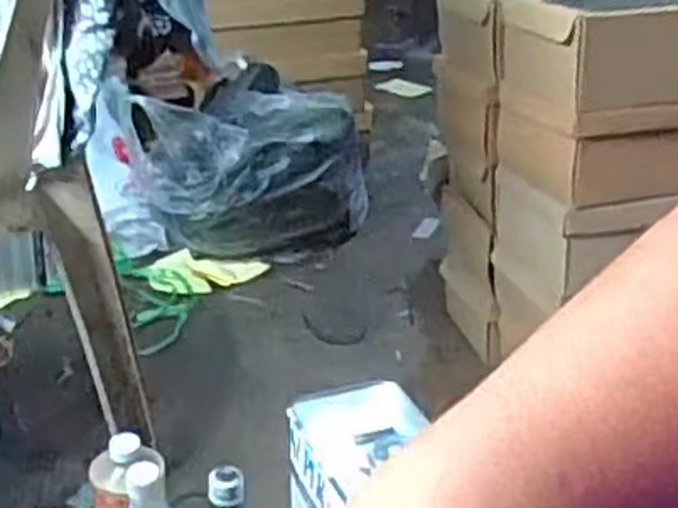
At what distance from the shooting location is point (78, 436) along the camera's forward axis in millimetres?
1275

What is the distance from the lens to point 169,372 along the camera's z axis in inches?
52.46

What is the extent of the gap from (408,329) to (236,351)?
0.834ft

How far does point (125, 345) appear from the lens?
1055 mm

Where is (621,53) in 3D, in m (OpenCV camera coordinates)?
(0.284, -0.204, 1.027)

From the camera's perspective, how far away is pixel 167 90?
1.538m

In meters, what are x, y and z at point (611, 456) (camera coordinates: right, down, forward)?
(0.070, 0.052, 0.271)

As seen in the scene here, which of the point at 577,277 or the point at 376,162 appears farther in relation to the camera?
the point at 376,162

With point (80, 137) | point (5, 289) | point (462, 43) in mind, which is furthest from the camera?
point (5, 289)

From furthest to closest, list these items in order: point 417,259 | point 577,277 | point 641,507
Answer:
point 417,259
point 577,277
point 641,507

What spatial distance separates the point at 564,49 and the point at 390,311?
60.6cm

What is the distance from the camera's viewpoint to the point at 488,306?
1349mm

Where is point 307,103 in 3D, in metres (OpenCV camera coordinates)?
(-0.052, -0.251, 1.648)

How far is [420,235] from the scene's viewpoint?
5.672 ft

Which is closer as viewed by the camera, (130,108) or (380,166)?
(130,108)

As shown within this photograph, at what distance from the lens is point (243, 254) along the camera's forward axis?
162.1cm

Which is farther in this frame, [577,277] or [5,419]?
[5,419]

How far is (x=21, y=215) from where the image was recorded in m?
0.896

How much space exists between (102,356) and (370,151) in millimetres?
1066

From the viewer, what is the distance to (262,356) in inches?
55.19

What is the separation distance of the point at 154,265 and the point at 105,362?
1.823 ft

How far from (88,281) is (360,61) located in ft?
3.465

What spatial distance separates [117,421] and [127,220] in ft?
2.104
